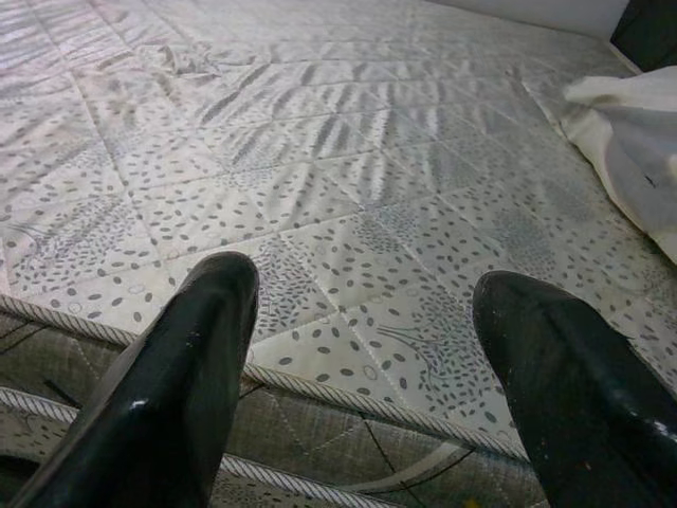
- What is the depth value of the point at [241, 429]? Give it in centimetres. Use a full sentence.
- The camera is separated from the point at [241, 429] by 28.3 centimetres.
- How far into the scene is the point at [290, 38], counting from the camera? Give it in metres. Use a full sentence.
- The z-distance from the camera to the point at [290, 38] is 0.804 metres.
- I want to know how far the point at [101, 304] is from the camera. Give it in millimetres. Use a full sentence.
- From where the picture was taken, the point at [101, 304] is about 300 millimetres away.
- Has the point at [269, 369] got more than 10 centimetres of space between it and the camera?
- Yes.
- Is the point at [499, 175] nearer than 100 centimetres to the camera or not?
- Yes.
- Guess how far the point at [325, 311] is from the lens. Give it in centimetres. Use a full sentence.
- The camera is separated from the point at [325, 311] by 32.7 centimetres.
